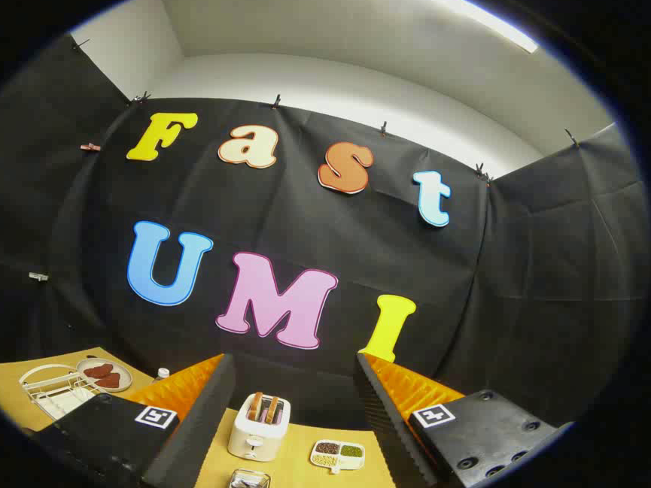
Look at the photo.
> Is it the case that the point at (351, 336) lies farther from the camera than the white toaster? Yes or no? Write "null" for anything that's not in the picture.
Yes
> Between the point at (109, 197) and the point at (456, 348), how far is it? A rough figure will do. Tell me briefly.
Close to 158 centimetres.
